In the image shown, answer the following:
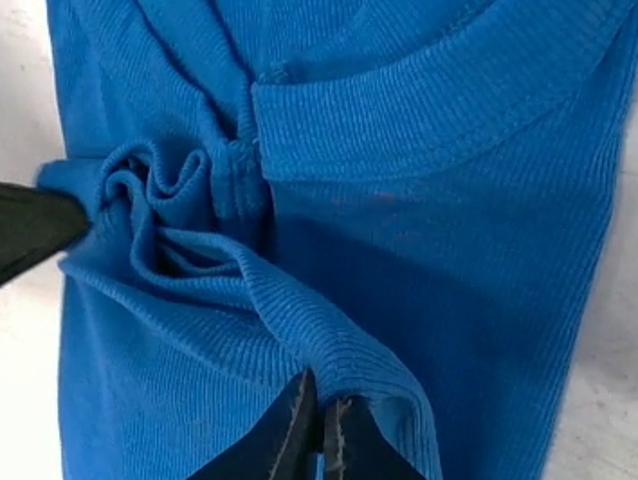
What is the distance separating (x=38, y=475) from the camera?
0.36 meters

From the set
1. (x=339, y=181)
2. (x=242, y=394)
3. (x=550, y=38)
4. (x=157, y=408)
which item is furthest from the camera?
(x=157, y=408)

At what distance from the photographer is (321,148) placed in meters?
0.17

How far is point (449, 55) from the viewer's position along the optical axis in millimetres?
151

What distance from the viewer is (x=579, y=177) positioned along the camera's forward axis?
0.492 ft

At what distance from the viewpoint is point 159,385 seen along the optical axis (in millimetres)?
220

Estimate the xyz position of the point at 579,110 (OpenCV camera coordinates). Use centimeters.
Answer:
(5.4, -2.6, 14.6)

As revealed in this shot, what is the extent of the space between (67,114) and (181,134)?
63 mm

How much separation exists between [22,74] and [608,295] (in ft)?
0.76

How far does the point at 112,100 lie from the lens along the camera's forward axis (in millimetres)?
240

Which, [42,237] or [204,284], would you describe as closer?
[204,284]

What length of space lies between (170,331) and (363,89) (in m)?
0.09

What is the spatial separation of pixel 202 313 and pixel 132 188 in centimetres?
4.7

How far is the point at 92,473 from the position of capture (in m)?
0.26

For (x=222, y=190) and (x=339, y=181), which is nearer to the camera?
(x=339, y=181)

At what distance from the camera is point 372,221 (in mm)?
181

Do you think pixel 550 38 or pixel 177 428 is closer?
pixel 550 38

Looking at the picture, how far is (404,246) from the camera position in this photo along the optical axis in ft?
0.59

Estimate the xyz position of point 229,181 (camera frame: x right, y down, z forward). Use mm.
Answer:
(-25, -16, 202)

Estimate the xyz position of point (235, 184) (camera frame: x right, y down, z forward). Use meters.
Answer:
(-0.023, -0.015, 0.202)

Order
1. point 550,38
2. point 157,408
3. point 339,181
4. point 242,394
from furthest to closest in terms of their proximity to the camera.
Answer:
point 157,408 > point 242,394 > point 339,181 > point 550,38

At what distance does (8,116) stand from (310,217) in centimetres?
16.9

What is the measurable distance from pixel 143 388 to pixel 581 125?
154 mm
